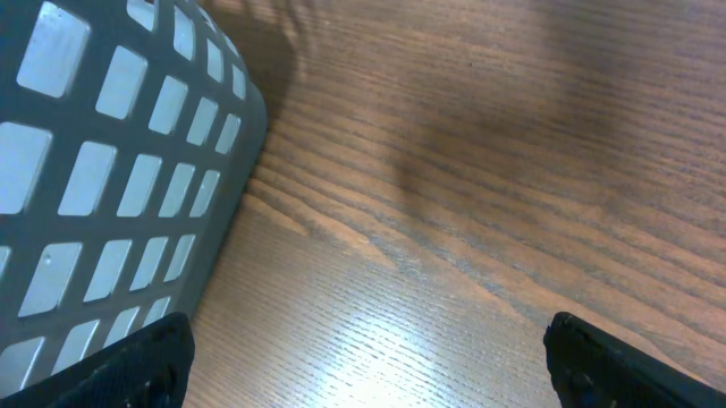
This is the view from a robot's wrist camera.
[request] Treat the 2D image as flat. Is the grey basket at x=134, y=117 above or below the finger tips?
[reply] In the 2D image, the grey basket at x=134, y=117 is above the finger tips.
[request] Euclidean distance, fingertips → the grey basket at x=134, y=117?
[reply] The gap is 0.104m.
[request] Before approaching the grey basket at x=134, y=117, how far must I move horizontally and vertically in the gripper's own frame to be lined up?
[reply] It's 0.077m to the left and 0.044m up in the gripper's frame.
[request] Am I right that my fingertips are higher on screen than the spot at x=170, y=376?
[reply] Yes.
